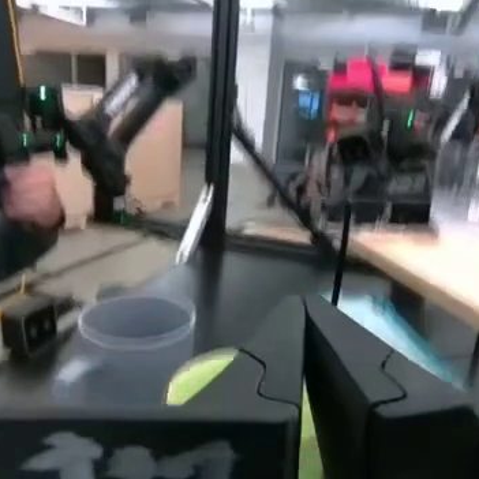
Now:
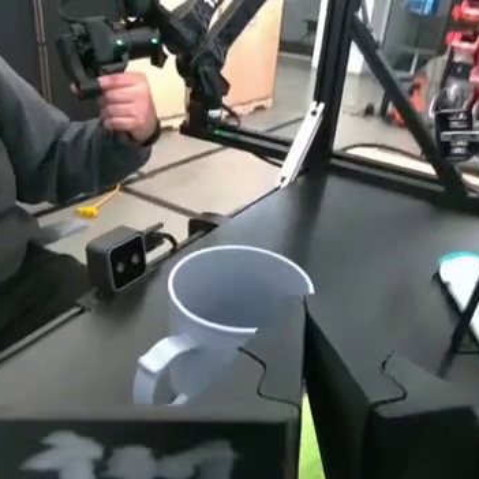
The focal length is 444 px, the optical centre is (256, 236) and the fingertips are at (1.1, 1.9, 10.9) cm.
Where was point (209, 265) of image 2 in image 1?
[118, 311]
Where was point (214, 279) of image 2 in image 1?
[123, 323]
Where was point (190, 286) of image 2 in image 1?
[106, 325]
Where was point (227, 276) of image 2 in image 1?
[139, 319]
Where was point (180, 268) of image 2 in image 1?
[92, 313]
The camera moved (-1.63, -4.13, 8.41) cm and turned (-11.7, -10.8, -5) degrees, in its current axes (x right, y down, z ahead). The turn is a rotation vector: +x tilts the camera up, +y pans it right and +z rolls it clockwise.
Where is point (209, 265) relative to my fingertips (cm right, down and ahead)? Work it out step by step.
In image 1: (118, 311)
Lens distortion: small
Corrected for the turn = (118, 311) rotated by (11.7, 10.8, 5) degrees = (205, 210)
Parallax in y = 210 - 265 = -55 px
Pixels from centre = 210 - 236 = -26 px
Depth = (focal length · move down - pixels from centre · move ahead) / parallax = (444 · (-4.13) - (-26) · 8.41) / (-55) = (-1833.72 - (-218.66)) / (-55) = -1615.06 / (-55) = 29.4 cm
Right of the camera = (x - centre x) · depth / focal length = (209 - 256) · 29.4 / 444 = -3.1 cm
Down from the camera = (y - centre y) · depth / focal length = (265 - 236) · 29.4 / 444 = 1.9 cm
Offset = (right, down, depth) - fingertips = (-3.1, 1.9, 29.4) - (1.1, 1.9, 10.9) = (-4.2, 0.0, 18.5) cm
Between the fingers? no
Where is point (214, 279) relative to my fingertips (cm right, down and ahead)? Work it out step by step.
In image 1: (123, 323)
Lens distortion: small
Corrected for the turn = (123, 323) rotated by (11.7, 10.8, 5) degrees = (209, 222)
Parallax in y = 222 - 279 = -57 px
Pixels from centre = 222 - 236 = -14 px
Depth = (focal length · move down - pixels from centre · move ahead) / parallax = (444 · (-4.13) - (-14) · 8.41) / (-57) = (-1833.72 - (-117.74)) / (-57) = -1715.98 / (-57) = 30.1 cm
Right of the camera = (x - centre x) · depth / focal length = (214 - 256) · 30.1 / 444 = -2.8 cm
Down from the camera = (y - centre y) · depth / focal length = (279 - 236) · 30.1 / 444 = 2.9 cm
Offset = (right, down, depth) - fingertips = (-2.8, 2.9, 30.1) - (1.1, 1.9, 10.9) = (-3.9, 1.0, 19.2) cm
Between the fingers? no
